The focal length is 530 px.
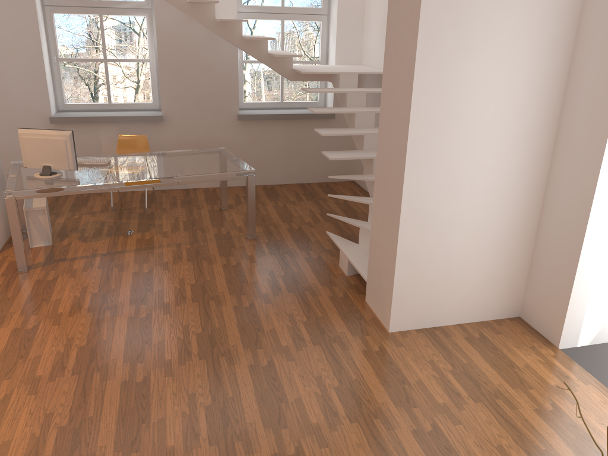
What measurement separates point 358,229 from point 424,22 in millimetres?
3014

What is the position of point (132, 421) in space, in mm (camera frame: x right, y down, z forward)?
(-970, 1095, 2983)

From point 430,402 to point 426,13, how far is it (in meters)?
2.34

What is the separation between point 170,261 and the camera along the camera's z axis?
196 inches

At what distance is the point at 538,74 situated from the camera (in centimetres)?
347

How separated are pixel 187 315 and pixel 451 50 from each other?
2.67 meters

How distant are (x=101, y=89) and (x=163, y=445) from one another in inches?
275

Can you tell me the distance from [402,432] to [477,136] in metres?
1.94

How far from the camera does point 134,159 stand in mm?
5565

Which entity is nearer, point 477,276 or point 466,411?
point 466,411

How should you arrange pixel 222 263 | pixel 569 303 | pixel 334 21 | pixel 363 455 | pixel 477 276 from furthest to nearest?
pixel 334 21
pixel 222 263
pixel 477 276
pixel 569 303
pixel 363 455

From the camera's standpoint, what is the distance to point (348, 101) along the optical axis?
583cm

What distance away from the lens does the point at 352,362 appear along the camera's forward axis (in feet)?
11.7

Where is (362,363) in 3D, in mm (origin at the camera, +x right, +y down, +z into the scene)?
(395, 912, 3557)

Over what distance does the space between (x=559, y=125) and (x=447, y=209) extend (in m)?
0.95

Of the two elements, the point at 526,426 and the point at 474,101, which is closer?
the point at 526,426

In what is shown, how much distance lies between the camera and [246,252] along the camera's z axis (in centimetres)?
523

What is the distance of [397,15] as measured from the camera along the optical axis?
11.3ft

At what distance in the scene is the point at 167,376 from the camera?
11.1 ft

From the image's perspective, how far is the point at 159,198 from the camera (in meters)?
6.76

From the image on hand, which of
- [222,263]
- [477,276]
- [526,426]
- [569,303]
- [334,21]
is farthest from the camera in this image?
[334,21]

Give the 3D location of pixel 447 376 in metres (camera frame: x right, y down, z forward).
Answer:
(0.94, 0.97, 3.44)
